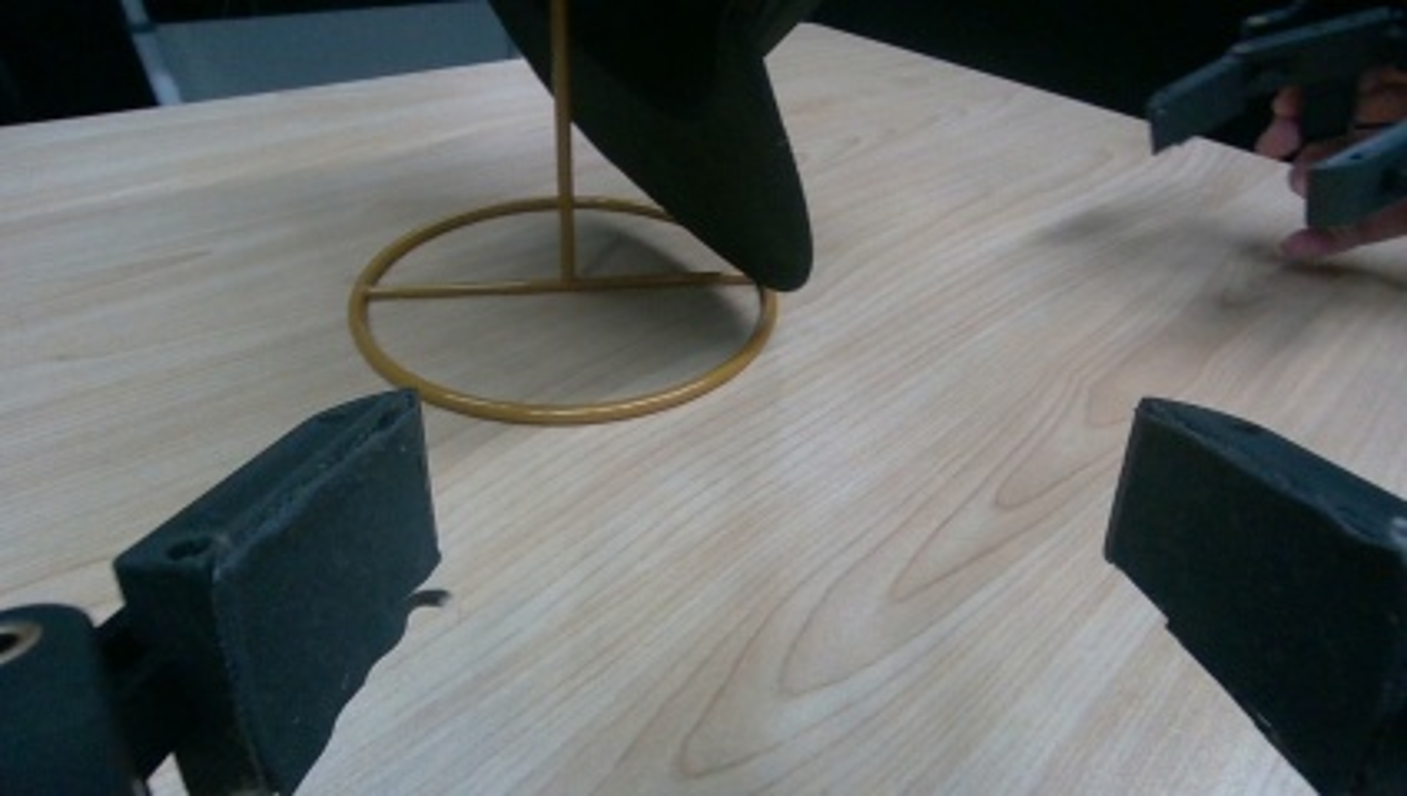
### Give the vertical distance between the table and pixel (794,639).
About 0.0 centimetres.

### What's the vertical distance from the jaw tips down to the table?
About 7.2 centimetres.

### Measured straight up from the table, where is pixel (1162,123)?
About 6.0 centimetres.

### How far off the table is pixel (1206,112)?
About 6.6 centimetres.

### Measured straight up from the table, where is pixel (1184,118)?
About 6.3 centimetres.

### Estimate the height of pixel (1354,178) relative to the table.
About 7.5 centimetres.

